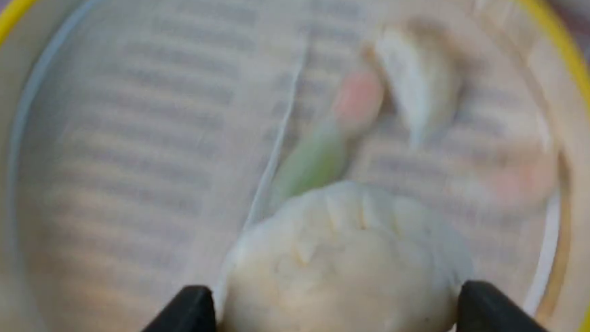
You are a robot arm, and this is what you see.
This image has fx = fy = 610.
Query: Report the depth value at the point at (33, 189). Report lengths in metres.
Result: About 0.283 m from the camera.
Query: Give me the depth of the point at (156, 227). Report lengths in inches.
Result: It's roughly 11.0 in from the lens.
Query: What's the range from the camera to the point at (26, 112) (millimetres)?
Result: Looks like 287 mm.
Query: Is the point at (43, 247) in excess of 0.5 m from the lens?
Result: no
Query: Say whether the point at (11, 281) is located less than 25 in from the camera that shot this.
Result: yes
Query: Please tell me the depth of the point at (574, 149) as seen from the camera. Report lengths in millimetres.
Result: I'd say 252 mm.
